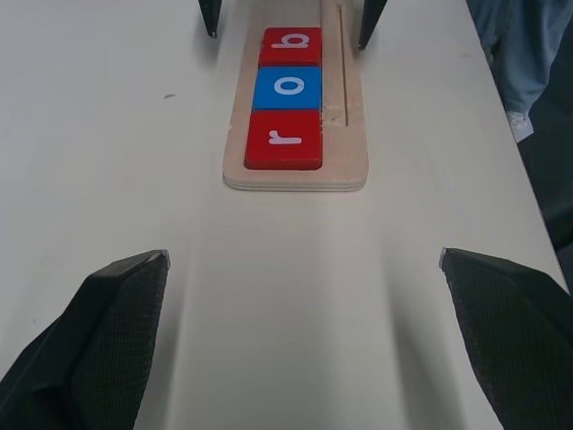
Give me the range from the camera to pixel 247,46. Tell me briefly.

That's 220 millimetres.

In this picture, how far from the camera is pixel 228,349? Tell me briefly.

Estimated at 136 millimetres.

Is pixel 270,75 more remote from the camera than pixel 564,403?

Yep

Camera distance of pixel 437,138? Tell me briefly.

Roughly 188 millimetres from the viewpoint.

